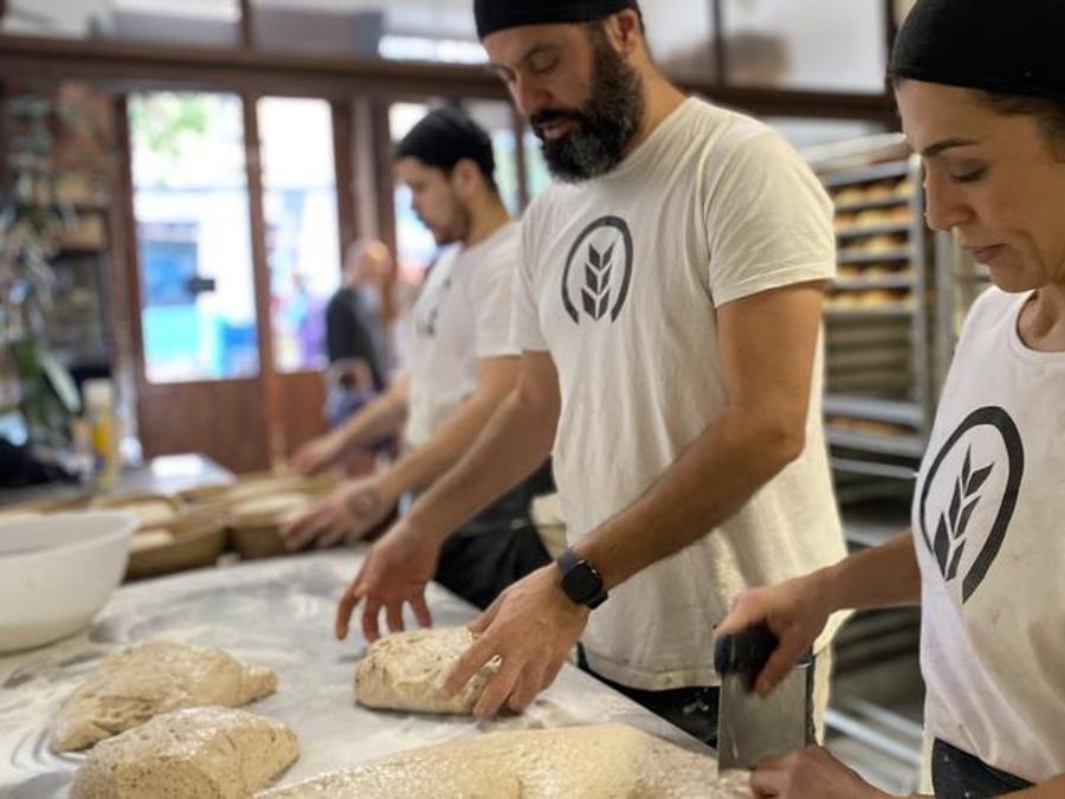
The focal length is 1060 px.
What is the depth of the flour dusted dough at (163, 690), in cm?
118.4
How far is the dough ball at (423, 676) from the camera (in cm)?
116.0
